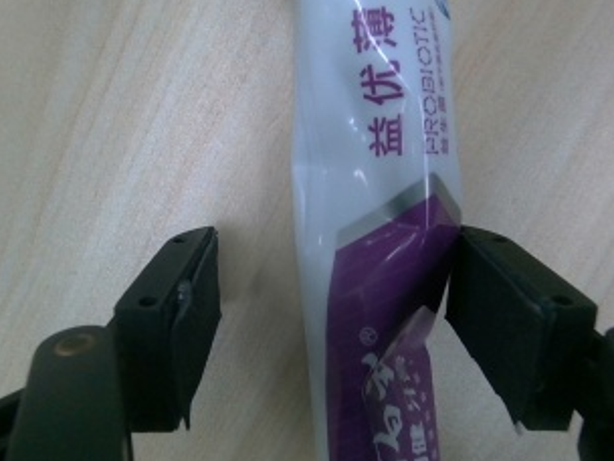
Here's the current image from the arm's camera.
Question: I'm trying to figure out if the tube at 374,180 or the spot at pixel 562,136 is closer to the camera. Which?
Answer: tube at 374,180

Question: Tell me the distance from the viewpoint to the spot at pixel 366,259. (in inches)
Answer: 3.5

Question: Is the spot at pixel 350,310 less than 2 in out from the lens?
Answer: No

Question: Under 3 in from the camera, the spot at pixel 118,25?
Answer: No

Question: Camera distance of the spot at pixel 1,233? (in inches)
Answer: 4.2

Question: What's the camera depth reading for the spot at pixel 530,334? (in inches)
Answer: 2.7

